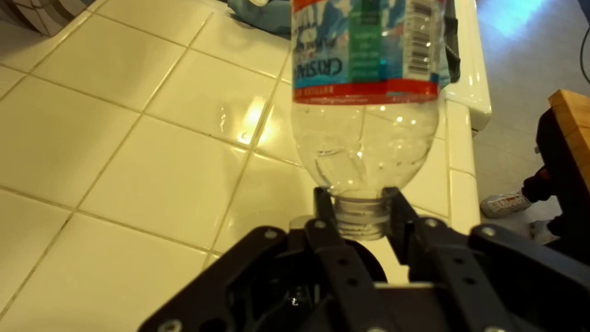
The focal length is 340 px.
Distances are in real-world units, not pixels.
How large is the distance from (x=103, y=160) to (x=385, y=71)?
26.9cm

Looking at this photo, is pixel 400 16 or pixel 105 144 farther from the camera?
pixel 105 144

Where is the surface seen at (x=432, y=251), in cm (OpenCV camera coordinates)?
(4.1, 2.5, 10.2)

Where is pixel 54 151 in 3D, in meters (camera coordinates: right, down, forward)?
(-0.212, -0.015, 0.295)

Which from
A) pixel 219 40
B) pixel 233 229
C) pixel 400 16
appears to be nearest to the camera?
pixel 400 16

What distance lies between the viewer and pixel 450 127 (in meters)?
0.441

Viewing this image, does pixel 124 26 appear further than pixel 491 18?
No

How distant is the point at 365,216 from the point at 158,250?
190 millimetres

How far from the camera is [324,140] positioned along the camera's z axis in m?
0.144

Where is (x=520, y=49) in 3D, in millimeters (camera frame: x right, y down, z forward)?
(1598, -856, 2426)

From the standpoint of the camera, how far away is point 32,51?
0.349 metres

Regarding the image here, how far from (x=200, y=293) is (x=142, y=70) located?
0.341m

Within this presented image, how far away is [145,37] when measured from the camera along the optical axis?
0.399m

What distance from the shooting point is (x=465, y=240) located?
0.401 feet

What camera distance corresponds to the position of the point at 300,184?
33.6 centimetres

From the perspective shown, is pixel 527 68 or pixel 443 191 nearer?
pixel 443 191

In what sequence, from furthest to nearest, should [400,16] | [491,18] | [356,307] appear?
[491,18] > [400,16] > [356,307]

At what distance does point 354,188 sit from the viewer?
148 mm

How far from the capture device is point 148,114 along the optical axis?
338 millimetres

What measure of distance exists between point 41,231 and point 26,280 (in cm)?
3.6

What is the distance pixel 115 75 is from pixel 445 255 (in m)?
0.368

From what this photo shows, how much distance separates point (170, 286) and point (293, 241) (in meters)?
0.175

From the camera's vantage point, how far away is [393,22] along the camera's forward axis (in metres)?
0.127
